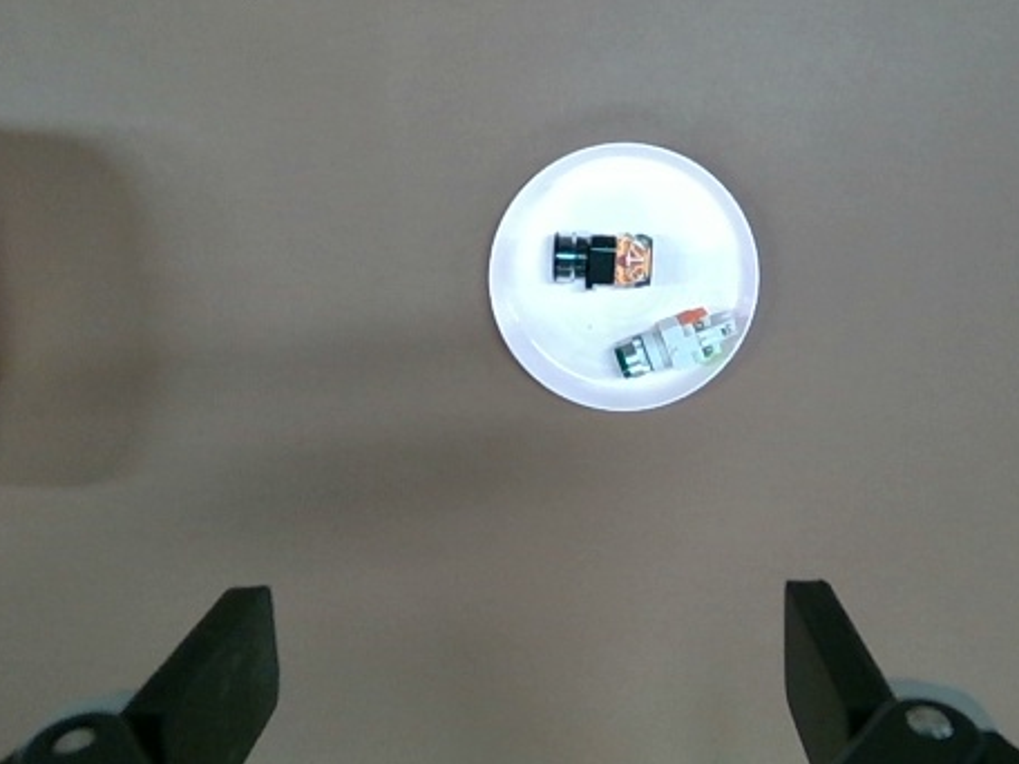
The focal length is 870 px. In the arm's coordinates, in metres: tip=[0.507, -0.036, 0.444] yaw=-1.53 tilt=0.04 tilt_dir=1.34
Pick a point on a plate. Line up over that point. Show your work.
Plate: pixel (564, 331)
Where the gripper would land: (589, 302)
Offset right in the image: about -0.018 m
Offset up in the image: about -0.019 m
Image right, in the arm's axes = (cos(yaw), sin(yaw)) = (cos(-1.53), sin(-1.53)) = (0.041, -0.999)
Image up, in the arm's axes = (-sin(yaw), cos(yaw)) = (0.999, 0.041)
Move = offset right * image right + offset up * image up = -0.018 * (0.041, -0.999) + (-0.019) * (0.999, 0.041) = (-0.020, 0.017) m
Goal = tip + move = (0.507, -0.036) + (-0.020, 0.017) = (0.487, -0.019) m
Distance to move = sqrt((-0.020)^2 + 0.017^2) = 0.026 m
Lined up before moving (within 0.02 m)? 0.026 >= 0.02, so no
